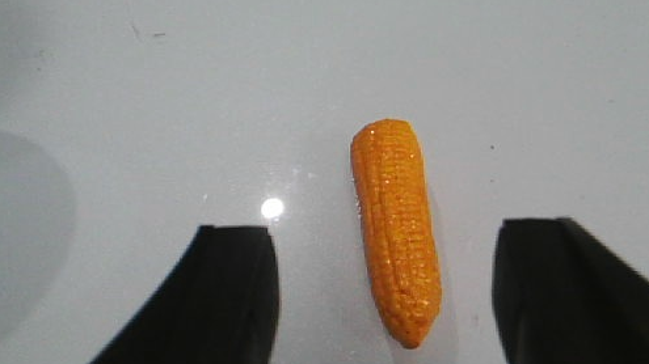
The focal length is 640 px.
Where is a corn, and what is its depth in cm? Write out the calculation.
Location: (388, 165)
Edge pixels: (381, 121), (414, 348)
Apparent size = sqrt((414 - 381)^2 + (348 - 121)^2) = 229 px
Actual size: about 13.1 cm
Distance from the camera = focal length * actual size / apparent size = 640 * 13.1 / 229 = 36.6 cm
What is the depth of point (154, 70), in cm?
49.3
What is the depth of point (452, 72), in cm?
47.6
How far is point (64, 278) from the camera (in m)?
0.384
